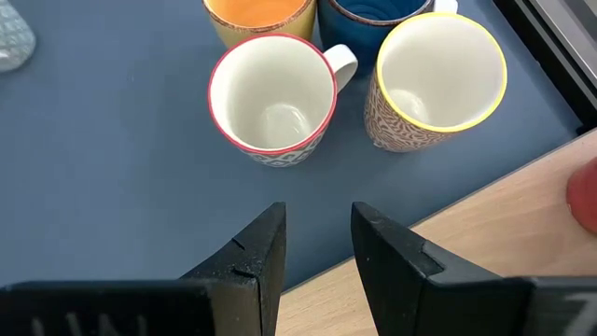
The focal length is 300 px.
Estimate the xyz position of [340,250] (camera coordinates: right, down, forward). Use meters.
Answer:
(0.039, 0.075, 0.280)

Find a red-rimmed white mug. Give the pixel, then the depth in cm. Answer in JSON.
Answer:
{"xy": [271, 101], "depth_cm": 28.3}

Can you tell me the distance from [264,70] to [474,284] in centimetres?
22.0

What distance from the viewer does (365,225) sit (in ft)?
0.286

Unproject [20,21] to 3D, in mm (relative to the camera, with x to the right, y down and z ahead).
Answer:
(-294, -156, 320)

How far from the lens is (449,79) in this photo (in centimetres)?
24.3

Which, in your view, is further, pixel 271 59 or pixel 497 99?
pixel 271 59

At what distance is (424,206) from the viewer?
287mm

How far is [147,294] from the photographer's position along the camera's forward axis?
0.115ft

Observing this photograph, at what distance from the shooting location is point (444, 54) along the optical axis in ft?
0.750

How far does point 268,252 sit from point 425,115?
266 mm

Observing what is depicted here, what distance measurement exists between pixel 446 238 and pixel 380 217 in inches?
7.02

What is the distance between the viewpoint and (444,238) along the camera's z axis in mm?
238

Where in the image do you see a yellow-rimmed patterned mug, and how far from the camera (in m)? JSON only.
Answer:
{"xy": [439, 79], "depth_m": 0.253}

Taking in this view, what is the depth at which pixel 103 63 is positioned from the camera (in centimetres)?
32.7

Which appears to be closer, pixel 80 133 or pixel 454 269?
pixel 454 269

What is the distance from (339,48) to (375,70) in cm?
3.5

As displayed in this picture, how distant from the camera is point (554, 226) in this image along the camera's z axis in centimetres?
23.7

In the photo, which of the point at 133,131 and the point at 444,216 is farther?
the point at 133,131
